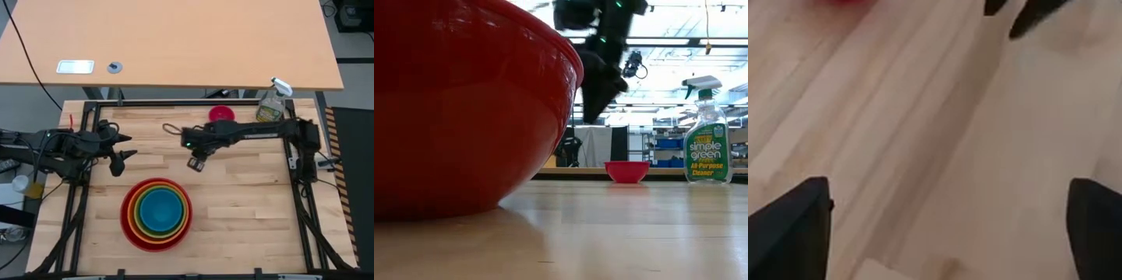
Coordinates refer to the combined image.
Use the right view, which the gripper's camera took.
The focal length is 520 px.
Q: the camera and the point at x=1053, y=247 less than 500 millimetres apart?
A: yes
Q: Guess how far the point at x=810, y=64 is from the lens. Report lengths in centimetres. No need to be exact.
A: Around 48 centimetres.
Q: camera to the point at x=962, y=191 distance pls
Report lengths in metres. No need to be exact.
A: It's roughly 0.42 metres from the lens.
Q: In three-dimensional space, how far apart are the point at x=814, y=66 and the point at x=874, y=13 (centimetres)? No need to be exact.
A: The distance is about 9 centimetres.
